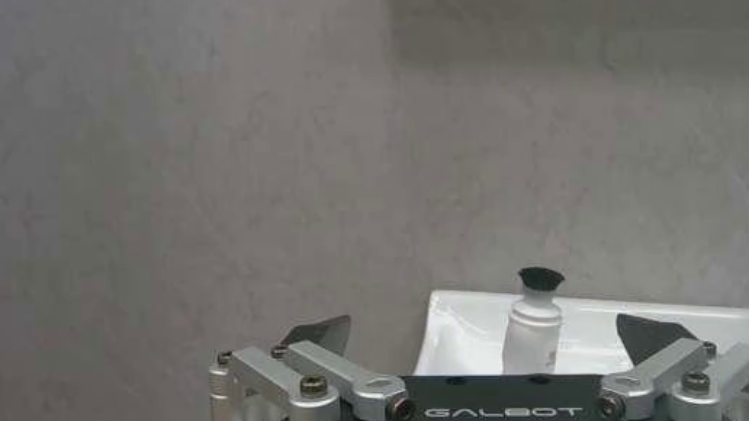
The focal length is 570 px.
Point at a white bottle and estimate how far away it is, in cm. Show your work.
Position in the image: (534, 318)
Opposite edges: (510, 318), (560, 326)
Apparent size = sqrt((560 - 510)^2 + (326 - 318)^2) = 51 px
Physical size: about 3.6 cm
Depth = focal length * physical size / apparent size = 570 * 3.6 / 51 = 40.2 cm
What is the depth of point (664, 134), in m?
0.581
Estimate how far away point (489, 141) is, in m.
0.594
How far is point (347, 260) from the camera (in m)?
0.621
